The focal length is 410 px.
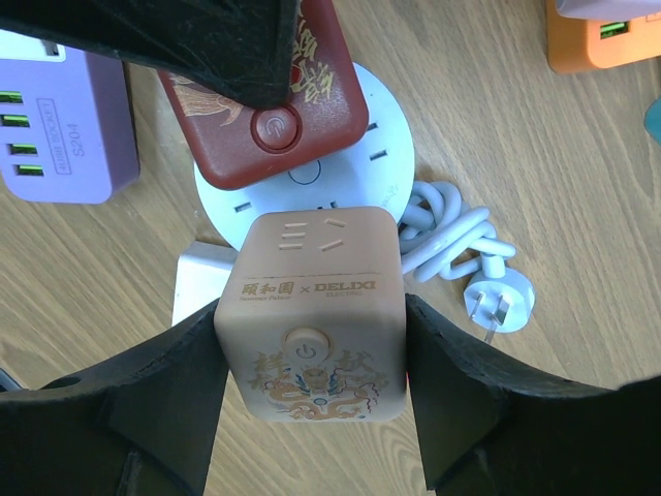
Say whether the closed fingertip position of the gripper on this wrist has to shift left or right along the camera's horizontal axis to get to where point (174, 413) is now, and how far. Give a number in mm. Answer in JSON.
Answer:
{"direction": "left", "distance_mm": 31}

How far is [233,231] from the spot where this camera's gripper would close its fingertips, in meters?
0.066

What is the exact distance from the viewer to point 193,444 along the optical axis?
0.345 ft

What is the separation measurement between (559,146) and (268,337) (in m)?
0.190

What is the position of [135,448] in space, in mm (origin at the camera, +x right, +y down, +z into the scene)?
(-37, 37, 76)

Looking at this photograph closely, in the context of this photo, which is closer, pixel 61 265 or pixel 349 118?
pixel 349 118

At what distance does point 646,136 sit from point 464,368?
8.44 inches

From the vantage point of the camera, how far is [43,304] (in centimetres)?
24.1

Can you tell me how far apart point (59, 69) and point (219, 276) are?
4.34 inches

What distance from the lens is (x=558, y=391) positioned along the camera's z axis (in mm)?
63

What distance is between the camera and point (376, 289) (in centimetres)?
11.5

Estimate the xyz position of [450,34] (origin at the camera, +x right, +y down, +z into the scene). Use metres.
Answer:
(0.057, -0.105, 0.197)

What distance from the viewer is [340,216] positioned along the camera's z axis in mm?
147

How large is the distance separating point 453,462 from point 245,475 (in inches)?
10.09

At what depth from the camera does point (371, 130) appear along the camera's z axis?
18.0 cm

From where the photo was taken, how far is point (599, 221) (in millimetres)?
233

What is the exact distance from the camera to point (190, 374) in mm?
104

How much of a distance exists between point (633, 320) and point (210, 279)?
260mm

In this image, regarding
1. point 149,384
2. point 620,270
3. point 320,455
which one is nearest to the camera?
point 149,384

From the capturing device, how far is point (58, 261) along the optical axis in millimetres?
232

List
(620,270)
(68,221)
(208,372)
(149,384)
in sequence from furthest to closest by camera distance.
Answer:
1. (620,270)
2. (68,221)
3. (208,372)
4. (149,384)

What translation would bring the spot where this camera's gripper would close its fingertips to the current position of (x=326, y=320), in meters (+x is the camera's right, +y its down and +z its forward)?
(0.004, 0.000, -0.037)

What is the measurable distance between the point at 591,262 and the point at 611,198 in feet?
0.129

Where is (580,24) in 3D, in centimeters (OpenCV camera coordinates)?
(10.5, -9.6, 17.1)

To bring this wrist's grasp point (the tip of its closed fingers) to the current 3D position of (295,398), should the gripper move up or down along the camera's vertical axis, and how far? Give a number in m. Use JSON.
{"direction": "down", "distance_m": 0.028}

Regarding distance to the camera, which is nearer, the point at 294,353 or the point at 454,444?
the point at 454,444

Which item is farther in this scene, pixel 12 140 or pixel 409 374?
pixel 12 140
